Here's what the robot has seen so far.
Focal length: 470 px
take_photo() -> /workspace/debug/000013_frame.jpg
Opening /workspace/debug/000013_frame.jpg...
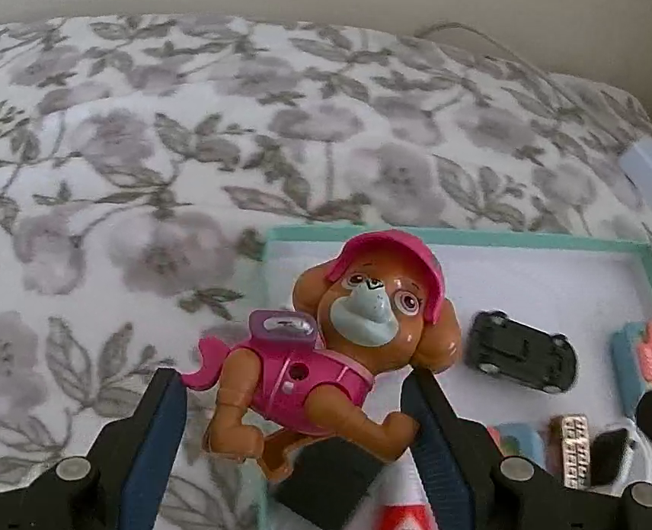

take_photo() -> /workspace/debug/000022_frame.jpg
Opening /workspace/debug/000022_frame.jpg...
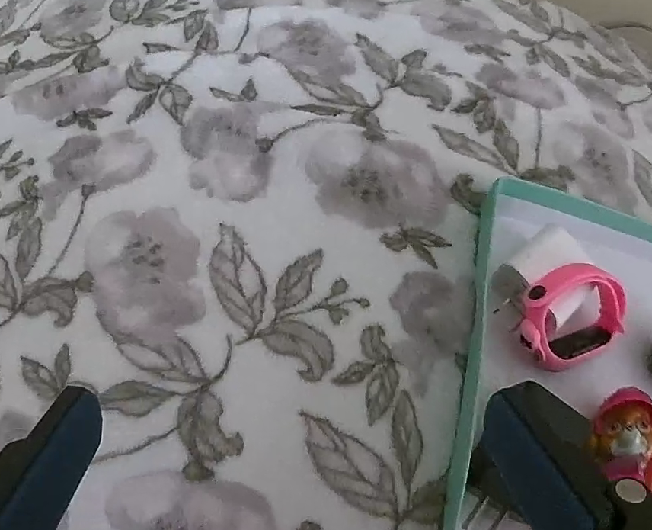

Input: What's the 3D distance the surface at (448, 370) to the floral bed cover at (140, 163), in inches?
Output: 7.8 in.
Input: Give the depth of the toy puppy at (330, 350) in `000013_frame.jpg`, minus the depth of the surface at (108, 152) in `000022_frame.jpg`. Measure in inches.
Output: -5.3 in.
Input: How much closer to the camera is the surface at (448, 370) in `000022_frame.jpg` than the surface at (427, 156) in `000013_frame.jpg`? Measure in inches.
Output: 5.1 in.
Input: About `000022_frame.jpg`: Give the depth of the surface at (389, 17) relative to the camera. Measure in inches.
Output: 12.7 in.
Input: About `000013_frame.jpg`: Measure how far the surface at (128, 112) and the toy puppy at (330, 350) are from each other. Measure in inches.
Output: 12.0 in.
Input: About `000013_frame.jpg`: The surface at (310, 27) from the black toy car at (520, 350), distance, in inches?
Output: 14.1 in.
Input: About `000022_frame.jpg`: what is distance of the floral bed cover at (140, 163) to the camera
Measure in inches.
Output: 9.7 in.
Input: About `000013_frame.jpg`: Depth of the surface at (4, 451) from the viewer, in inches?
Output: 7.9 in.
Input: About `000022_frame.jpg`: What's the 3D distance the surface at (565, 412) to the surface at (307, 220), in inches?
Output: 6.1 in.
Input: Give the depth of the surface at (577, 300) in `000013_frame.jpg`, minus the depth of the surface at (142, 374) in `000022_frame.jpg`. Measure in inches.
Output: 3.9 in.
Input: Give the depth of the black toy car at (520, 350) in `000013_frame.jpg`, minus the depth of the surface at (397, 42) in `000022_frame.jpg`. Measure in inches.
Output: -2.5 in.
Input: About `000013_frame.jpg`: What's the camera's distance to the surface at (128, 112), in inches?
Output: 13.1 in.
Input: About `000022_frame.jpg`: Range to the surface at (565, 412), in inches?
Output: 6.8 in.
